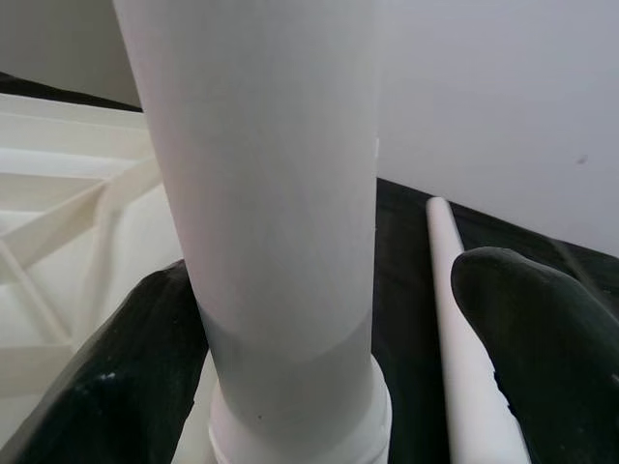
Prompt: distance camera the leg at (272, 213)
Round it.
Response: 6 cm

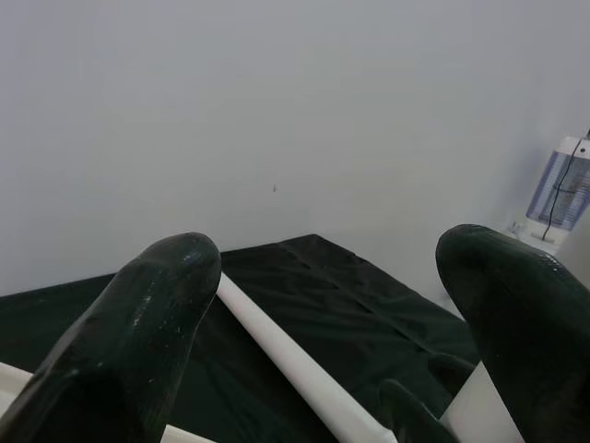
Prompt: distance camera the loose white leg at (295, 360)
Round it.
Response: 38 cm

